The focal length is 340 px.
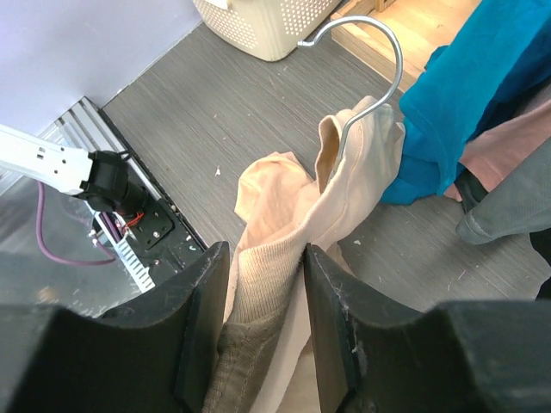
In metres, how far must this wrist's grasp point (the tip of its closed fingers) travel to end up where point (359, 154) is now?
0.090

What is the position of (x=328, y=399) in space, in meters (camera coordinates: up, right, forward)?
(-0.050, 0.015, 0.089)

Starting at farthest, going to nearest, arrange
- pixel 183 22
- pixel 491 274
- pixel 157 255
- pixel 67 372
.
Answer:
pixel 183 22 > pixel 157 255 > pixel 491 274 > pixel 67 372

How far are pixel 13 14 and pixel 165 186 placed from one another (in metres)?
0.387

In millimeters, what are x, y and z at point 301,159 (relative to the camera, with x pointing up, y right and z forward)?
(90, 54, 598)

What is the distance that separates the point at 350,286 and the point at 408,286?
1.483 feet

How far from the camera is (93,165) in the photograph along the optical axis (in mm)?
497

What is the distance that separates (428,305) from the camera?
485 millimetres

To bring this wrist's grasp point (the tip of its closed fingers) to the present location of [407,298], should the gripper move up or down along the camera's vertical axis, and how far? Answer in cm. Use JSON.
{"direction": "down", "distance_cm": 11.2}

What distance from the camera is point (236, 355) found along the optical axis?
0.125m

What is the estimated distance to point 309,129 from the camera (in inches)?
24.08

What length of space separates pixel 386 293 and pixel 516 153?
27.8 cm

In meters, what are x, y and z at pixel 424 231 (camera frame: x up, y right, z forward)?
(-0.032, 0.236, 0.515)

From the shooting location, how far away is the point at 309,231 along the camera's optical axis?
0.515 ft

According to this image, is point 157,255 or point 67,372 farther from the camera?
point 157,255

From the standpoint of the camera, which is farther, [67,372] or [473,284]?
[473,284]

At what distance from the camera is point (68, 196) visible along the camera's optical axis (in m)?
0.692

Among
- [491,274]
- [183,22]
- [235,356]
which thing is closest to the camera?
[235,356]

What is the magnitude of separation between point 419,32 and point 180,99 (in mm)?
478

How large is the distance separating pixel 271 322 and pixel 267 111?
0.560m

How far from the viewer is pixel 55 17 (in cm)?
62.1

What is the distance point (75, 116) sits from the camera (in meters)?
0.753

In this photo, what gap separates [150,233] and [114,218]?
9.2cm

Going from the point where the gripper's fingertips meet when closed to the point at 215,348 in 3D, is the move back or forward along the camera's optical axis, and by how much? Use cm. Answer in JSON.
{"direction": "back", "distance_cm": 3.5}

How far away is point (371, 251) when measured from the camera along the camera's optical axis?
52.5 centimetres

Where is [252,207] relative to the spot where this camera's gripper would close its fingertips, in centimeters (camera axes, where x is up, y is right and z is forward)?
(2.2, -2.8, 40.7)
